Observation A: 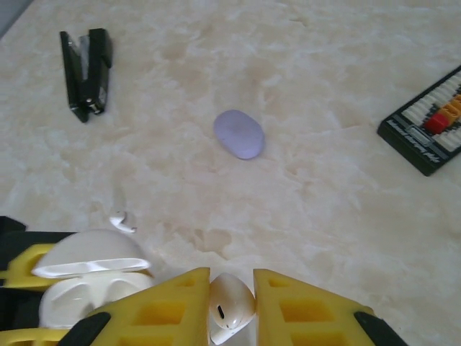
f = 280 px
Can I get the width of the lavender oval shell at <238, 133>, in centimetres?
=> 4.3 centimetres.
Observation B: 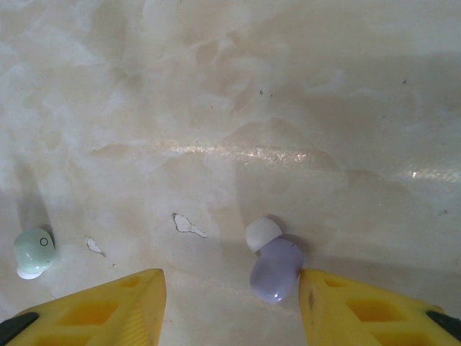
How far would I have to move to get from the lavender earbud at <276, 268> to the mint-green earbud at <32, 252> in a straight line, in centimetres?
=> 11.5 centimetres.
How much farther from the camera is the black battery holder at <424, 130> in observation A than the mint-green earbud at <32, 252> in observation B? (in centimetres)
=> 13.7 centimetres.
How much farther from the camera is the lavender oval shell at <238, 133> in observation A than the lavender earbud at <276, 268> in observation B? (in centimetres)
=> 20.4 centimetres.
